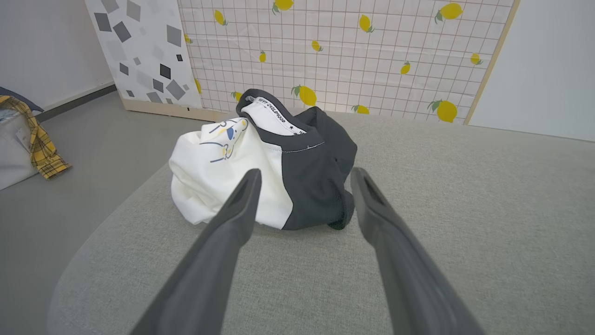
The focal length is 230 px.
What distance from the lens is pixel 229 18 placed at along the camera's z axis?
0.896 metres

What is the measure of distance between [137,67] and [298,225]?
1.311m

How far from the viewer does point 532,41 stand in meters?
0.812

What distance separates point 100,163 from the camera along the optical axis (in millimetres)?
927

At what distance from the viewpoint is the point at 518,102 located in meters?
0.933

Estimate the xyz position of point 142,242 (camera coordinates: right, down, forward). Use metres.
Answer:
(-0.175, 0.095, 0.247)

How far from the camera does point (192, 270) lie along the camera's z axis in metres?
0.060

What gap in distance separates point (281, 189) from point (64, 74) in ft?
5.883

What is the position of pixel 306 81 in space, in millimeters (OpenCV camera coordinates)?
(34, -330, 973)

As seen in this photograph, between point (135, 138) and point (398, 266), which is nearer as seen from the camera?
point (398, 266)

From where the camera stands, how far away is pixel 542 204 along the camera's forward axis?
27.2 cm

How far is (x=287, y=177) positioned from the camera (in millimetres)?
231

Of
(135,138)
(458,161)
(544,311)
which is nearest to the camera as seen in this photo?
(544,311)

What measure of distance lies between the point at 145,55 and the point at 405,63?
117.1 centimetres

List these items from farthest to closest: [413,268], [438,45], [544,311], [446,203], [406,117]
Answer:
[406,117] > [438,45] > [446,203] > [544,311] > [413,268]

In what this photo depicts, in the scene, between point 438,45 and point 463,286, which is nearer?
point 463,286

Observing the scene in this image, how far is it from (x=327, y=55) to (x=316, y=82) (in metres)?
0.117

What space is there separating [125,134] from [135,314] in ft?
3.923

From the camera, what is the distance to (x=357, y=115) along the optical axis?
0.503m

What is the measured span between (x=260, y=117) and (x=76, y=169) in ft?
3.538

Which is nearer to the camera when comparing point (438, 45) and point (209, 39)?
point (438, 45)

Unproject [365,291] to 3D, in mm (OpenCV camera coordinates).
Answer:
(61, 122, 202)

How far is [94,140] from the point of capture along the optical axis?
3.501ft
